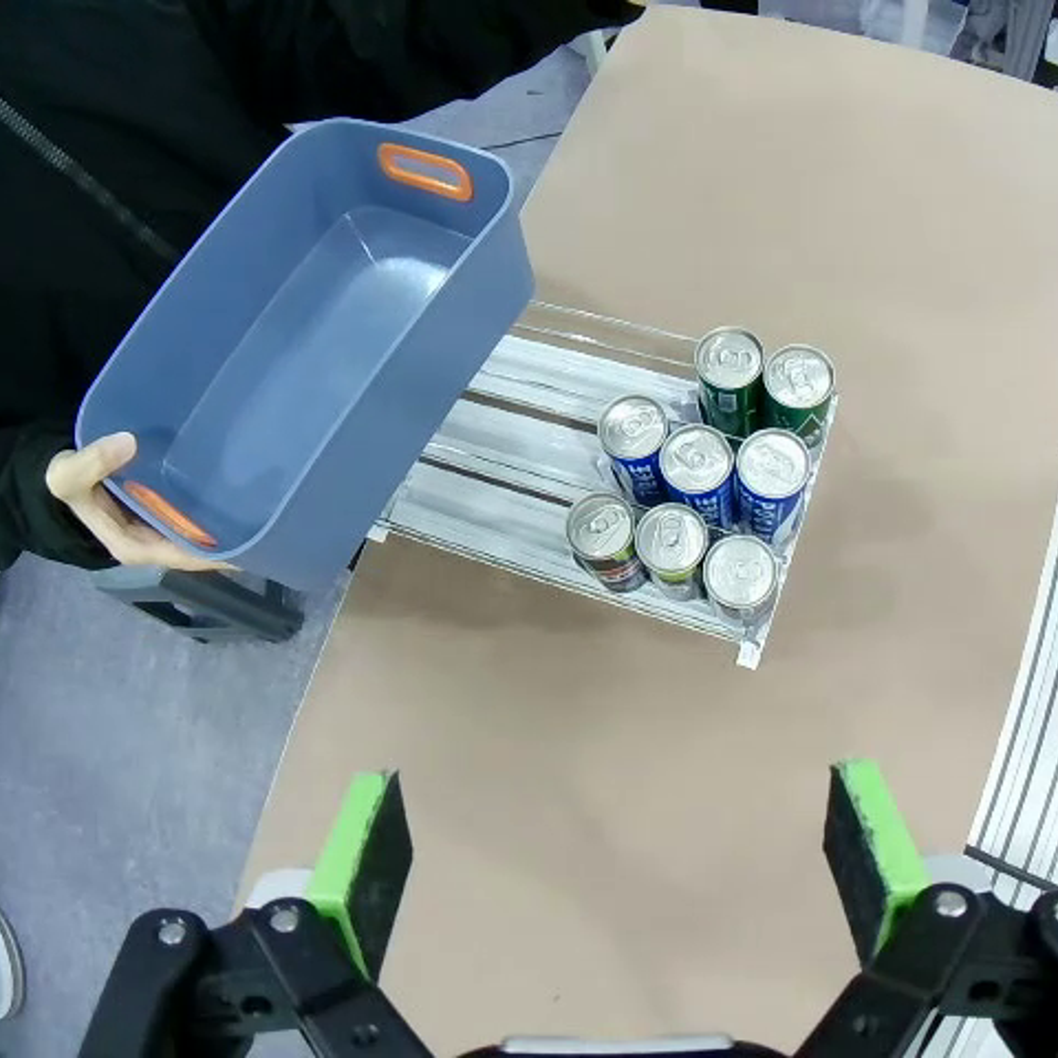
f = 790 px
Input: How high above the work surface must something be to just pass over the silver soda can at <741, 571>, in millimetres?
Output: 127 millimetres
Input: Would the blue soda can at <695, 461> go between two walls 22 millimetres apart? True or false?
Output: false
